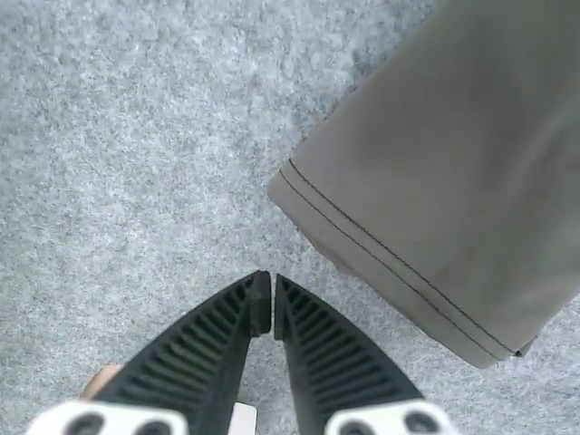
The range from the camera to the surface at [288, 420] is 0.269m.
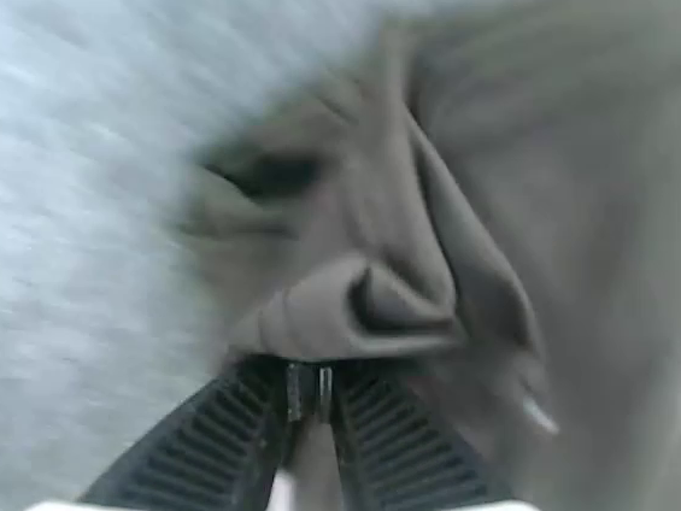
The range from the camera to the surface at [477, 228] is 0.143m.
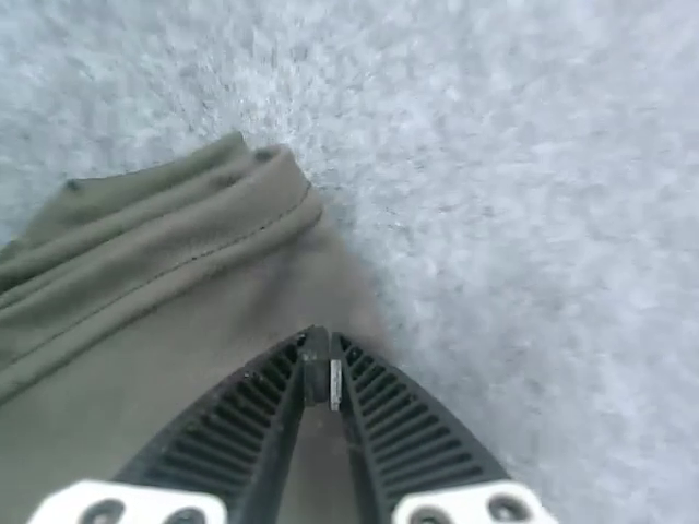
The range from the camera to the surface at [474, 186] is 0.186m.
